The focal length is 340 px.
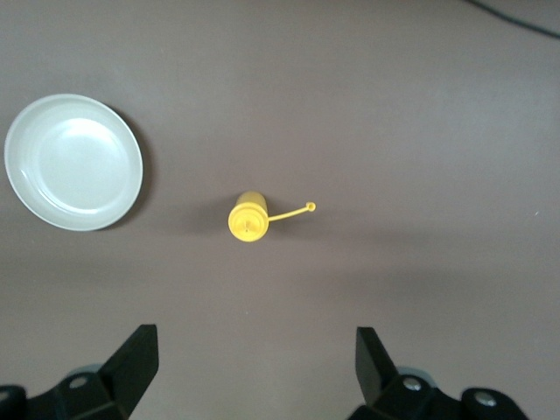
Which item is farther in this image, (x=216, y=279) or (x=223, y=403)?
(x=223, y=403)

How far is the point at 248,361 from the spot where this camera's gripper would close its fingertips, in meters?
0.474

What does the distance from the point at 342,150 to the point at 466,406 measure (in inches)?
18.23

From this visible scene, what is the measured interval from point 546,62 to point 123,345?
2.198 ft

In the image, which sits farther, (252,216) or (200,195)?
(200,195)

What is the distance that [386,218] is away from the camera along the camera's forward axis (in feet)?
1.809

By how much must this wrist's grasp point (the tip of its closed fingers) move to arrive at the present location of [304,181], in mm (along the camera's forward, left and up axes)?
(373, -46, 107)

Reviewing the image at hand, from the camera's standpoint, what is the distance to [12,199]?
526mm

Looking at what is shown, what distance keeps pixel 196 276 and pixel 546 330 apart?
62.4 centimetres

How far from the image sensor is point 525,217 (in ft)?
1.838

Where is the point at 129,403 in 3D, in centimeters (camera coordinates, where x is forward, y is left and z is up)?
(12.4, 5.6, -7.1)

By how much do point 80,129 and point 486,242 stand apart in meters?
0.673

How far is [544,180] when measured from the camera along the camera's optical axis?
55.0cm

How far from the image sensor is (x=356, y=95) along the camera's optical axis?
20.33 inches

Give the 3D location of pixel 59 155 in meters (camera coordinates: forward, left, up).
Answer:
(0.510, 0.339, 0.085)

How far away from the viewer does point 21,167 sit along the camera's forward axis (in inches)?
19.72

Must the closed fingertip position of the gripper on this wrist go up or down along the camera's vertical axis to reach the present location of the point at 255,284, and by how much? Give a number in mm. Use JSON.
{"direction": "down", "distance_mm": 62}

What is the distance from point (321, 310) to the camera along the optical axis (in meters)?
0.577

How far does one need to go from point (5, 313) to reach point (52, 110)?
1.141 ft

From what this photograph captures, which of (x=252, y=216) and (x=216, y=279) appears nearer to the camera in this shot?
(x=252, y=216)

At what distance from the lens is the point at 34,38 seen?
0.486 m

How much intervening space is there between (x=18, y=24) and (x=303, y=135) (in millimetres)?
438

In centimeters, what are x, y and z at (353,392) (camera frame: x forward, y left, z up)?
(60.8, -12.8, -32.7)

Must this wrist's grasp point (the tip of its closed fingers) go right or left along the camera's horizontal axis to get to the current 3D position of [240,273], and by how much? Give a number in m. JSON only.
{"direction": "left", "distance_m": 0.059}

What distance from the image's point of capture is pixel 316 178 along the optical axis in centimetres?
53.6
